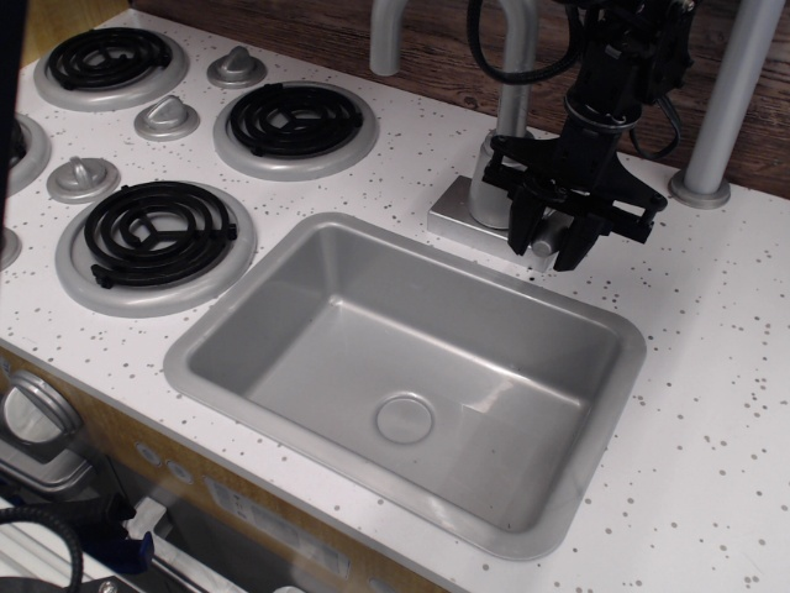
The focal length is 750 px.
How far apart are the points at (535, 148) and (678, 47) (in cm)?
9.9
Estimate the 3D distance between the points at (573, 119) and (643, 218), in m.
0.078
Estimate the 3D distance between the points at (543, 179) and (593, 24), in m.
0.098
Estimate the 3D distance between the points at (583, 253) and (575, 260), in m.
0.008
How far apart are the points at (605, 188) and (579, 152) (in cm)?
2.8
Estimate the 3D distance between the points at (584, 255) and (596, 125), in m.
0.091
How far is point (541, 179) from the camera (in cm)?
43.6
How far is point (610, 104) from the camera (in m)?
0.372
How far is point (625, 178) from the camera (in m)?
0.422
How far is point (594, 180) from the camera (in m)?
0.409
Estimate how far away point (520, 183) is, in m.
0.431
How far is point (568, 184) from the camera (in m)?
0.414
